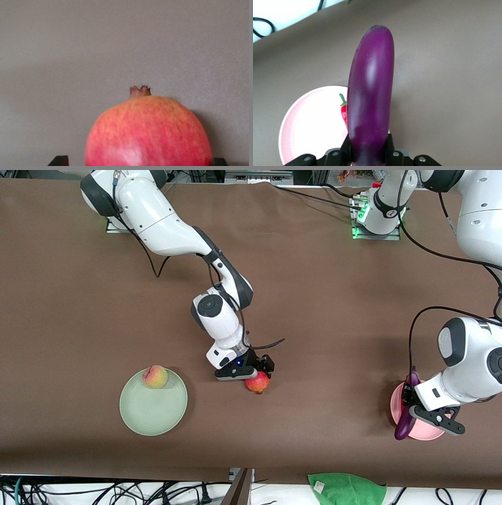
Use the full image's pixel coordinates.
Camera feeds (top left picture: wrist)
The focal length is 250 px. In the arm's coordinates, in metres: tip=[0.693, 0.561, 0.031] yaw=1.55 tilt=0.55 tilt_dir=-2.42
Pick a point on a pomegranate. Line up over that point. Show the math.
Pomegranate: at (148, 158)
Going straight down, the gripper lands at: (142, 163)
Error right in the picture ≈ 0.021 m
Error up in the picture ≈ 0.005 m
Picture right, in the arm's axes = (cos(yaw), sin(yaw)) = (cos(1.55), sin(1.55)) = (0.021, 1.000)
Picture up, in the arm's axes = (-sin(yaw), cos(yaw)) = (-1.000, 0.021)
Move = error right × picture right + error up × picture up = 0.021 × (0.021, 1.000) + 0.005 × (-1.000, 0.021) = (-0.005, 0.021) m
Target = tip + move = (0.693, 0.561) + (-0.005, 0.021) = (0.688, 0.582) m
Distance to move = √((-0.005)² + 0.021²) = 0.022 m
Lined up before the move (within 0.02 m)? 0.022 ≥ 0.02, so no
